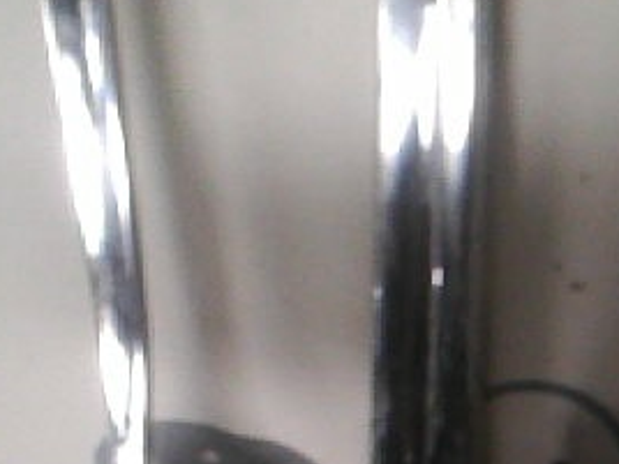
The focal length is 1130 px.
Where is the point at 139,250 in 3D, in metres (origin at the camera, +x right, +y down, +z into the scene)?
(-0.019, 0.002, 0.134)

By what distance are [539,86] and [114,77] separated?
0.148ft

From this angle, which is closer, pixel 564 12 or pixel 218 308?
pixel 564 12

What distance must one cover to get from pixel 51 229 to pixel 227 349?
0.083 feet

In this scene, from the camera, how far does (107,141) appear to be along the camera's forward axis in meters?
0.13

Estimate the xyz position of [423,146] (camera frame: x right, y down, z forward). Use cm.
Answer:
(1.2, -0.9, 11.5)

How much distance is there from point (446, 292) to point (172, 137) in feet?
0.12

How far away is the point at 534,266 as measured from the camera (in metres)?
0.12

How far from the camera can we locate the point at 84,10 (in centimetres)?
12.2

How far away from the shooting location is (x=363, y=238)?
4.89 inches

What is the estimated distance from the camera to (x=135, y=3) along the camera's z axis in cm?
12.4

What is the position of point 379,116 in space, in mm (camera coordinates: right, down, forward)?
(7, -12, 116)

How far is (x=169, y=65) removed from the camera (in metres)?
0.12

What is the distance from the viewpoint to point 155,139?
0.13 meters

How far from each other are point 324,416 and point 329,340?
0.40 inches

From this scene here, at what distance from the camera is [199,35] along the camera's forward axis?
0.403 ft

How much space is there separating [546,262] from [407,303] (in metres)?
0.01

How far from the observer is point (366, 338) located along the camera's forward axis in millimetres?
128

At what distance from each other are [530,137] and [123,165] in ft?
0.15
